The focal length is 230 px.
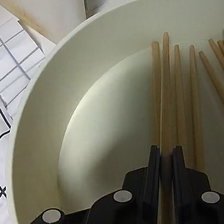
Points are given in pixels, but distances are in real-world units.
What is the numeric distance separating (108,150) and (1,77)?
16.2 cm

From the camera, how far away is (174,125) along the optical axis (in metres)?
0.171

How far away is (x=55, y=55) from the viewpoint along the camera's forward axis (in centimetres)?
14.9

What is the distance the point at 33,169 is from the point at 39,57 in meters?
0.160

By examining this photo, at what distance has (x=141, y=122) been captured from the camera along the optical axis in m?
0.181

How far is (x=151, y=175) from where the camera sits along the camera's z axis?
9.4 centimetres

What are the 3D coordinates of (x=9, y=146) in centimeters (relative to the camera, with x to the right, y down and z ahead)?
(-5.9, 2.0, 11.9)

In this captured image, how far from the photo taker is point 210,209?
7.0 centimetres

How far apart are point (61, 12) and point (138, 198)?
0.187 meters

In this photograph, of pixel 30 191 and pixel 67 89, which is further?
pixel 67 89

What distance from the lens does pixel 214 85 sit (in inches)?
7.41

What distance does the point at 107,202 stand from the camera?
78mm

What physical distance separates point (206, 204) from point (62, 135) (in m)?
0.129

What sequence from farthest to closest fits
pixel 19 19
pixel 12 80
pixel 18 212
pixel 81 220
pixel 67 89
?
pixel 19 19
pixel 12 80
pixel 67 89
pixel 18 212
pixel 81 220

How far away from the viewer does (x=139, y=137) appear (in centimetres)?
17.5

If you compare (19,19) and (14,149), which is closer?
(14,149)

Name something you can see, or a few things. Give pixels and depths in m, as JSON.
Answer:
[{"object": "wide cream bowl", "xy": [28, 107], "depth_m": 0.135}]

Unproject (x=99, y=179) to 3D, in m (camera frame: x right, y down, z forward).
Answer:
(-0.010, 0.050, 0.164)
